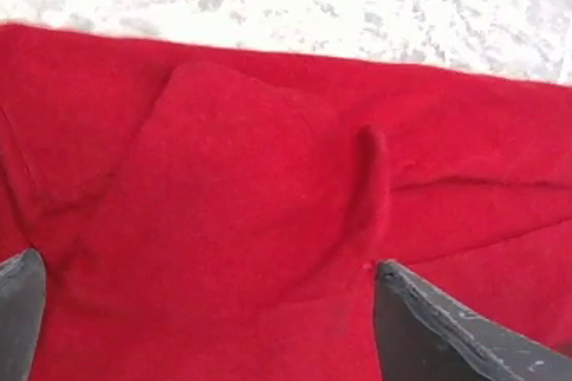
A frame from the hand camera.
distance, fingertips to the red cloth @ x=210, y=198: 0.232 m.
